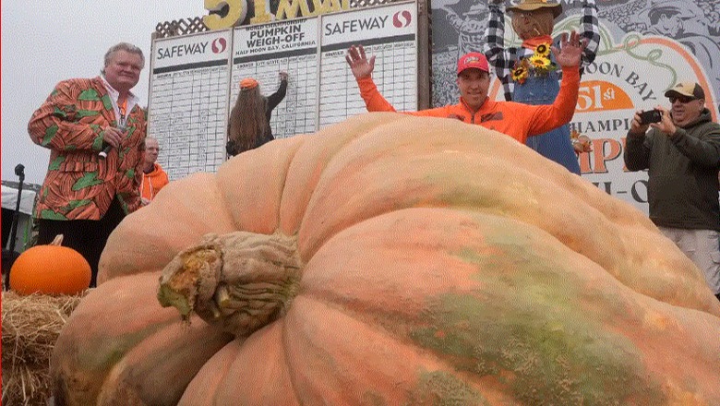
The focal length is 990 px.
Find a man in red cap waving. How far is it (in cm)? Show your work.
Location: (478, 94)
Endpoints: (358, 85), (576, 98)
Size in pixels = √((576 - 358)² + (98 - 85)²) = 218 px
True size ≈ 98.5 cm
Distance = focal length × true size / size in pixels = 990 × 98.5 / 218 = 447.3 cm
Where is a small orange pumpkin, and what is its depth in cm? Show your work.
Location: (50, 270)
Endpoints: (10, 272), (90, 268)
Size in pixels = √((90 - 10)² + (272 - 268)²) = 80 px
True size ≈ 31.1 cm
Distance = focal length × true size / size in pixels = 990 × 31.1 / 80 = 384.9 cm
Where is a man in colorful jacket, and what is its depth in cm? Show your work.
Location: (79, 161)
Endpoints: (90, 286), (113, 46)
Size in pixels = √((113 - 90)² + (286 - 46)²) = 241 px
True size ≈ 109.4 cm
Distance = focal length × true size / size in pixels = 990 × 109.4 / 241 = 449.4 cm
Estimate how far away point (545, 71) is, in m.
4.977
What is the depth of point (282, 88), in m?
6.692
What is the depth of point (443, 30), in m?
6.019
